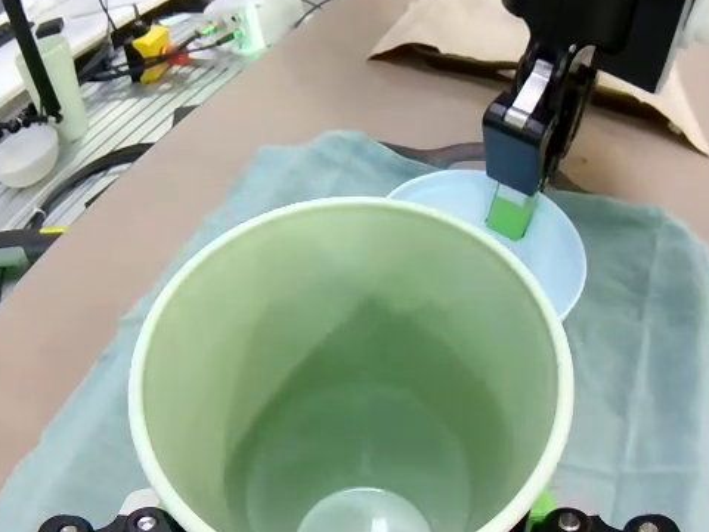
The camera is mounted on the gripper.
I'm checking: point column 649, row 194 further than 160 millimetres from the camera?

yes

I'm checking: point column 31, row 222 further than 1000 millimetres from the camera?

no

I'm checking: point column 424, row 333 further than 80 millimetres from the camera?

yes

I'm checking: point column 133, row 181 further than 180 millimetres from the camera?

yes

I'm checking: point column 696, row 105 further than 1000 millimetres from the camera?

no

